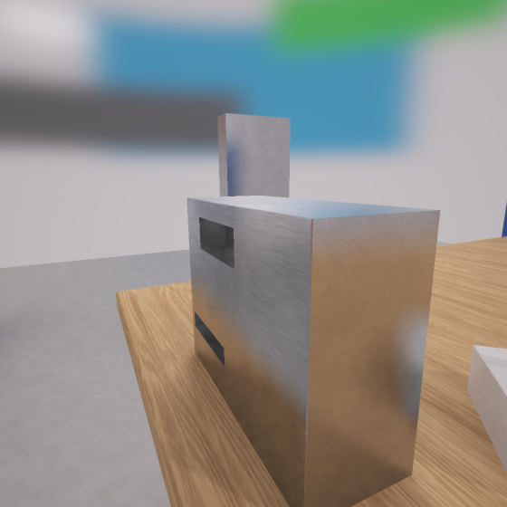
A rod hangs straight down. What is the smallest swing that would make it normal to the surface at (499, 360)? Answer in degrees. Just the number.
0
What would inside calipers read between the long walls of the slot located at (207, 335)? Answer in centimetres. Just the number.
1.6
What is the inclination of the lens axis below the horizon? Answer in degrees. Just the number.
12
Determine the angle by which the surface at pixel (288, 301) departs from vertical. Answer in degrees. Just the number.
0
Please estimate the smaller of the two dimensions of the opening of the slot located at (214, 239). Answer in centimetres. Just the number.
2.7
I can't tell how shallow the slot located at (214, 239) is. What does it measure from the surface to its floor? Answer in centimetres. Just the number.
2.3
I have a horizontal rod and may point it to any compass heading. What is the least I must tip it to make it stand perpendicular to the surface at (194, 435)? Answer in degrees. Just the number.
90
